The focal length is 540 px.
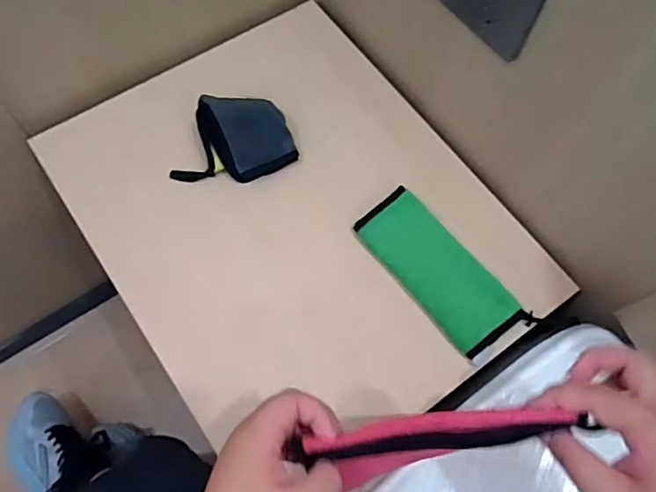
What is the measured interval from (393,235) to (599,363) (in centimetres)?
24.1

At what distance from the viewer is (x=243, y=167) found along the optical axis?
1.910 ft

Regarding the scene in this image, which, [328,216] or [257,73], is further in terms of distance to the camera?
[257,73]

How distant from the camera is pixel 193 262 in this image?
57.3 cm

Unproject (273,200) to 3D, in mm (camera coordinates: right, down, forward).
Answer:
(-62, -51, 609)

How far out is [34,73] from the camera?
1.891 ft

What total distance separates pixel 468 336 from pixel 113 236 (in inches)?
14.78

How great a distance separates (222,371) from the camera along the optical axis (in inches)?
20.91

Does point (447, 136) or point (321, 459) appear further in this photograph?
point (447, 136)

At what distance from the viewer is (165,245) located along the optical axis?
0.570 m

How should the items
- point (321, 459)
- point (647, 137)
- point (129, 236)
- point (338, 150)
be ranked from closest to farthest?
point (321, 459)
point (647, 137)
point (129, 236)
point (338, 150)

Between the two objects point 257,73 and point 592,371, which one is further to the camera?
point 257,73

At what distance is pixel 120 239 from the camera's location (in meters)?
0.560

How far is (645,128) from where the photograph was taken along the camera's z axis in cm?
42.0

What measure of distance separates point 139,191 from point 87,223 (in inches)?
2.45

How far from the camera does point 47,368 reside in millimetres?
1004

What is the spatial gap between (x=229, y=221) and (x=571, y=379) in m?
0.377

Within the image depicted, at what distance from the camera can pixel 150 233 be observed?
0.569 metres

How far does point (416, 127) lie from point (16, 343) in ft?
2.710

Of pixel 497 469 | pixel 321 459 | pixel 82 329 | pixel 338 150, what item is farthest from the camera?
pixel 82 329

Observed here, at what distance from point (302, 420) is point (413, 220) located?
266 mm

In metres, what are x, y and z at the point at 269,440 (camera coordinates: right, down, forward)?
(-0.037, 0.122, 0.336)

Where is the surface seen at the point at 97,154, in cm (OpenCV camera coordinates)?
(-25.4, -10.1, 59.0)
